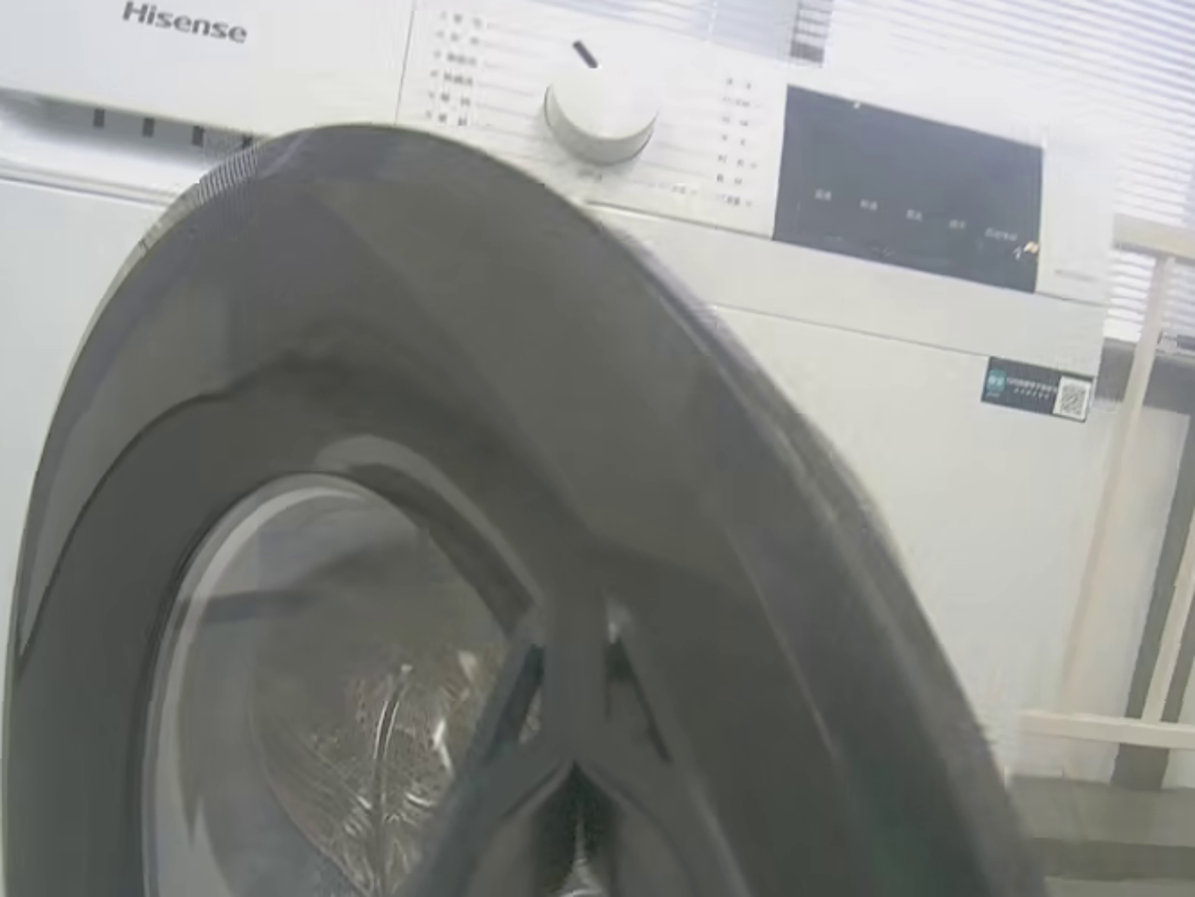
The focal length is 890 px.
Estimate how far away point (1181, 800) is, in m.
1.481
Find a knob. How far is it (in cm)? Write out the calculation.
Position in the image: (597, 96)
Edge pixels: (551, 85), (649, 134)
Span in pixels = √((649 - 551)² + (134 - 85)²) = 110 px
Actual span ≈ 5.1 cm
Depth = focal length · actual span / span in pixels = 890 · 5.1 / 110 = 41.3 cm
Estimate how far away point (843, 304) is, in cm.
45.4
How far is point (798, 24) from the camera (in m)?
1.243
